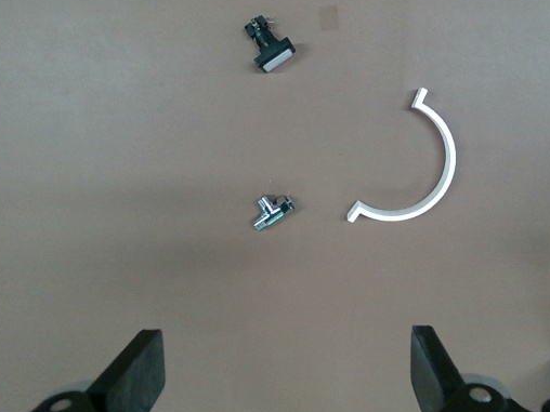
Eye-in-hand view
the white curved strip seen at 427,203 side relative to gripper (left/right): right
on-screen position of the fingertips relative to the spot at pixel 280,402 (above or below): above
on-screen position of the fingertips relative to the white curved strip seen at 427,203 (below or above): below
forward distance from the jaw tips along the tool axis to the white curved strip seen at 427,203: 38.4cm
